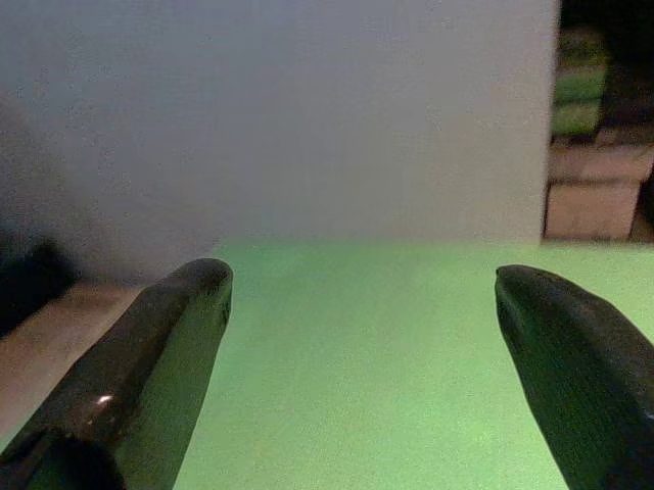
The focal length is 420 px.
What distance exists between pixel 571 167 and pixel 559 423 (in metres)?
0.945

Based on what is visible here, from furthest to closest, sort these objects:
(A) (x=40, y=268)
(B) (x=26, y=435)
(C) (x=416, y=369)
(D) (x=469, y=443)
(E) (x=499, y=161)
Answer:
(A) (x=40, y=268) > (E) (x=499, y=161) > (C) (x=416, y=369) > (D) (x=469, y=443) > (B) (x=26, y=435)

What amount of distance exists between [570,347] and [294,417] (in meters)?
0.329

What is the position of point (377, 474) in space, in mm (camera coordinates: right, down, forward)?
(34, 168, 308)

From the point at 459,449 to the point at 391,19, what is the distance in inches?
16.33

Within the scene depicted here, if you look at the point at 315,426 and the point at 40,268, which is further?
the point at 40,268

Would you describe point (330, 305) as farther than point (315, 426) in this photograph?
Yes

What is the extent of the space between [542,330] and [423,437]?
0.283m

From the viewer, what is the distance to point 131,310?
0.071m

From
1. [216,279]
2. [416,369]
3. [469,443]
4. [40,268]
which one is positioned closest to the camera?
[216,279]

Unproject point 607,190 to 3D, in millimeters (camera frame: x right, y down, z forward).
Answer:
(585, -128, 866)

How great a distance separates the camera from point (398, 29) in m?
0.434

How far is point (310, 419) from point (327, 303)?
0.162m

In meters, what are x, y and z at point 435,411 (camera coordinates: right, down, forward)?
(0.087, 0.136, 0.345)

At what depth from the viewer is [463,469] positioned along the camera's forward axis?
11.78 inches

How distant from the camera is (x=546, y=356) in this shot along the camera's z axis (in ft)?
0.258

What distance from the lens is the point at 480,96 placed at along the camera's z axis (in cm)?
44.8

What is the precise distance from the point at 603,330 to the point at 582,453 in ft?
0.068

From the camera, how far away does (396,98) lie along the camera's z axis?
0.474m

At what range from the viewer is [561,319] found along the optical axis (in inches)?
2.92

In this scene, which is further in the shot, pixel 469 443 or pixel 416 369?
pixel 416 369

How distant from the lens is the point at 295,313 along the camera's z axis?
0.490 m

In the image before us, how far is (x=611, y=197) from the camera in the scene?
869mm
